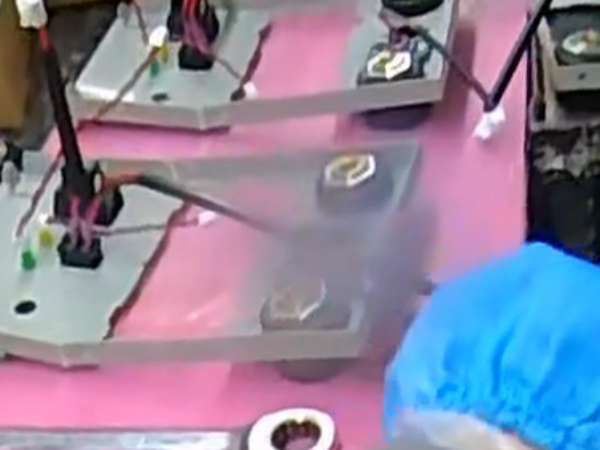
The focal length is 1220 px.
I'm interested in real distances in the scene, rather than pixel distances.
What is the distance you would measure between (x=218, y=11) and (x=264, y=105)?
0.142 m

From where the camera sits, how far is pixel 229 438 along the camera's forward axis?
1.694 feet

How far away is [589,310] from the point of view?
299mm

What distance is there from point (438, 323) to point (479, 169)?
336 mm

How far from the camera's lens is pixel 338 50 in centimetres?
81.9

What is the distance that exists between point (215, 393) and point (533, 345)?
25.6cm

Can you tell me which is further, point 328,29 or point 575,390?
point 328,29

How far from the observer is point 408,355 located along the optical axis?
35.4cm

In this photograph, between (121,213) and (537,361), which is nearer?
(537,361)

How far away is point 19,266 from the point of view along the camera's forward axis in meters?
0.624

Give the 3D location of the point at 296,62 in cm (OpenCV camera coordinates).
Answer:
(-0.2, -10.8, 82.1)

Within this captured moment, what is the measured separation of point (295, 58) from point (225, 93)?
3.44 inches

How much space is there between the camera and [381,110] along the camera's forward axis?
0.700m

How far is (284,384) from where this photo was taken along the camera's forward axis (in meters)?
0.533

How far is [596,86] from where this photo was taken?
685 millimetres

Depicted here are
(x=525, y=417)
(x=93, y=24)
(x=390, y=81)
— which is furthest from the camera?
(x=93, y=24)

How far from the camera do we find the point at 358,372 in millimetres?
524

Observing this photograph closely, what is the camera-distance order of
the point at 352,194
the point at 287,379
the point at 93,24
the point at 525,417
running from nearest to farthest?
the point at 525,417 < the point at 287,379 < the point at 352,194 < the point at 93,24

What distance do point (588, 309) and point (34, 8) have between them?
0.318m

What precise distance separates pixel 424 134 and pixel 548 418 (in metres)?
0.420

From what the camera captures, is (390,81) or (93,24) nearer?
(390,81)

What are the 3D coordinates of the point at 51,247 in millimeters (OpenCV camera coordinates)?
(-125, 11, 629)

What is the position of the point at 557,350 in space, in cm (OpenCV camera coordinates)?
(6.3, 3.1, 29.6)
